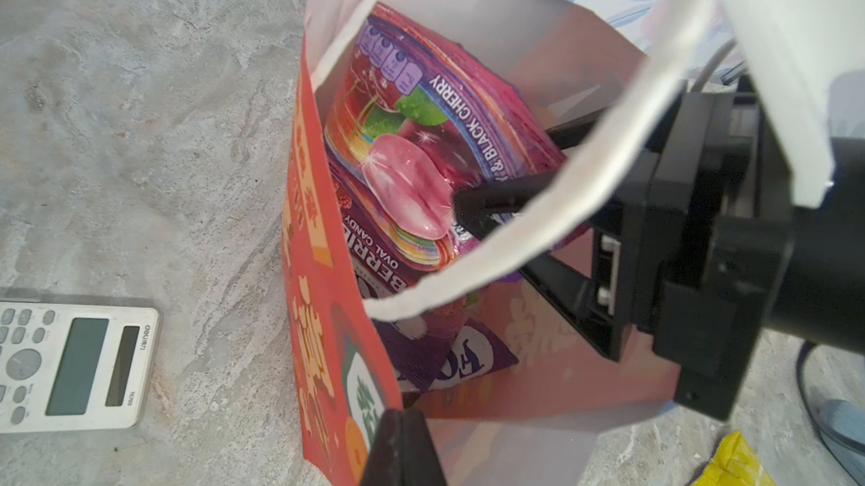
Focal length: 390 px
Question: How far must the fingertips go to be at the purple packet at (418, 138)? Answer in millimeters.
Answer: Estimated at 109 mm.

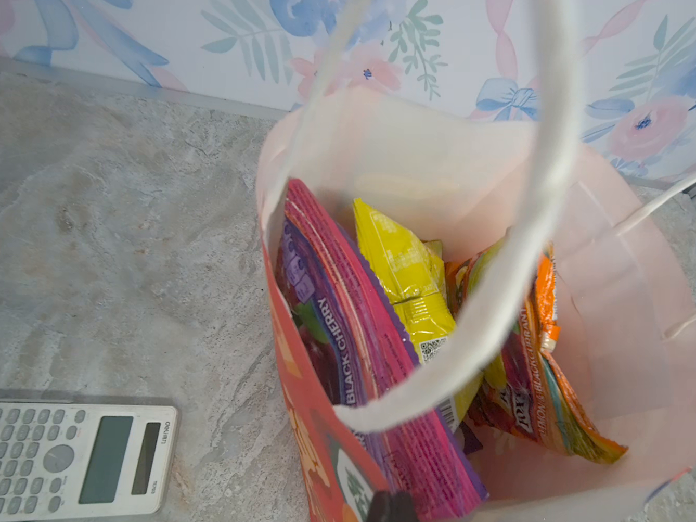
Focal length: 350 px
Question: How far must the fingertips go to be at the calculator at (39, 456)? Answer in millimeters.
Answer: Estimated at 320 mm.

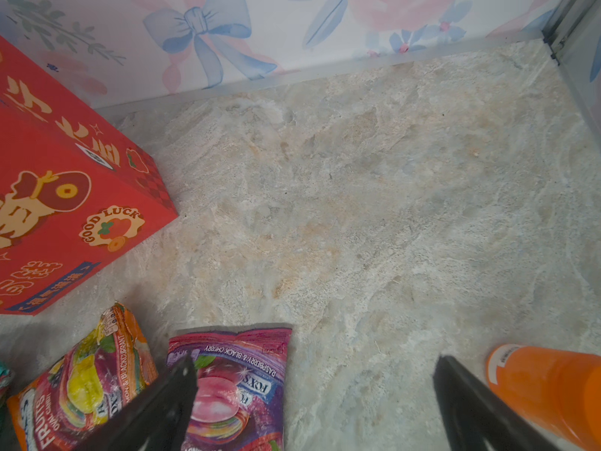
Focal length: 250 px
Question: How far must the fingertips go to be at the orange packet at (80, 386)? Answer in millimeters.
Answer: Estimated at 278 mm.

